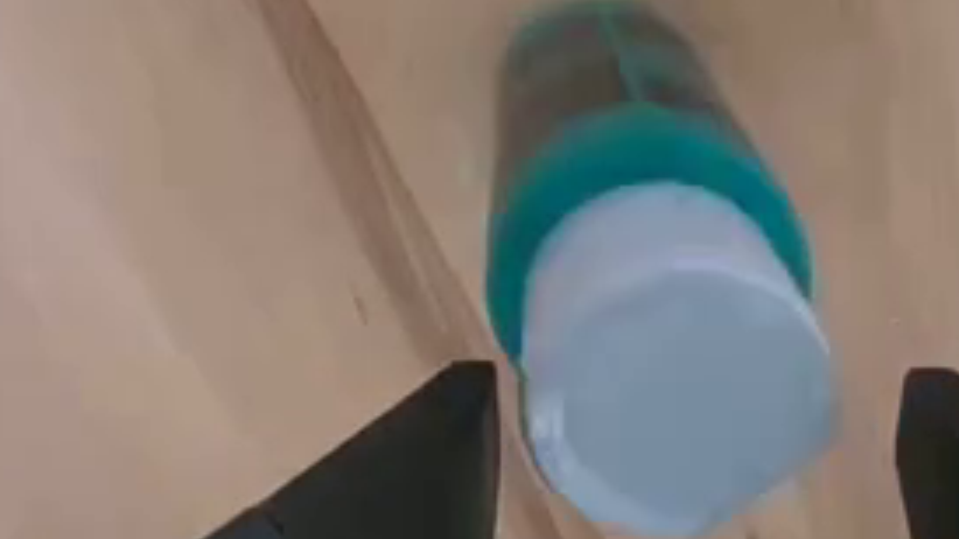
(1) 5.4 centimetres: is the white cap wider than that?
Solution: no
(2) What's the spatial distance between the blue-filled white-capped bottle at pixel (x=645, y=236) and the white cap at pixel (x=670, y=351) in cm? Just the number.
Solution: 1.1
